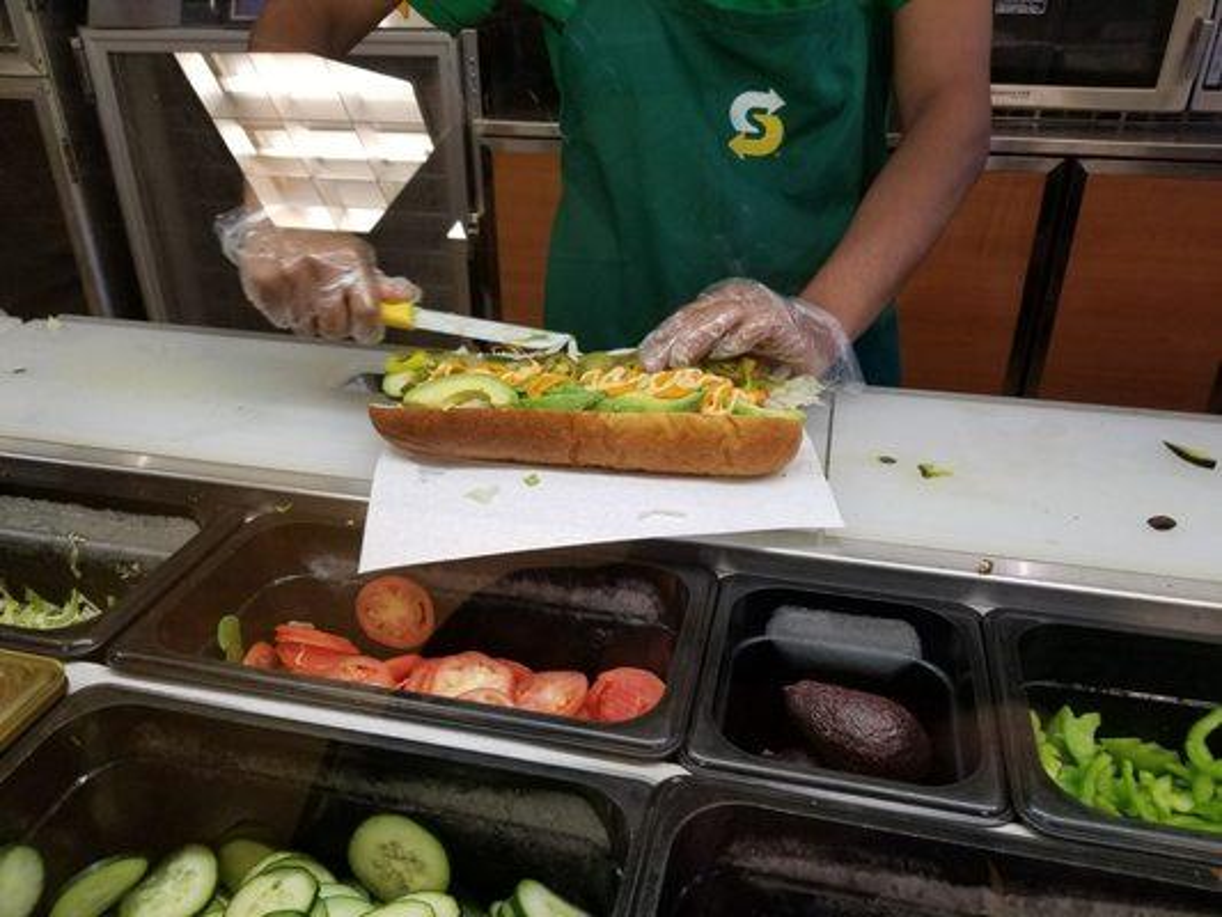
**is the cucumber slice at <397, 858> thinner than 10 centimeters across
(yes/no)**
Yes.

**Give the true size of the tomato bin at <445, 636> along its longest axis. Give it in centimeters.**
33.5 centimeters end to end.

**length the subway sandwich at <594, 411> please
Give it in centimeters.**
It's 27.5 centimeters long.

